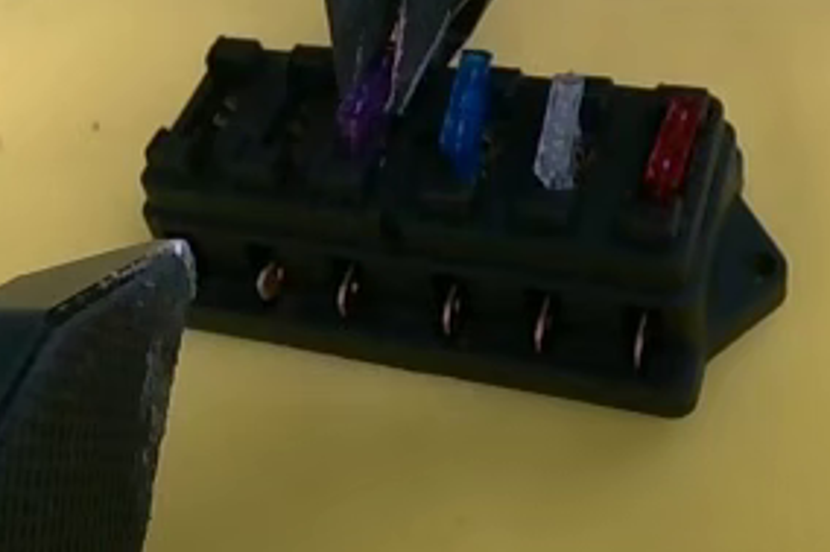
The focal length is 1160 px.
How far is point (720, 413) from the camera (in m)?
0.174
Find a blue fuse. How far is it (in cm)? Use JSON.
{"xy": [469, 100], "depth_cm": 16.6}
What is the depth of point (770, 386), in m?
0.176
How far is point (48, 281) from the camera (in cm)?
8.6
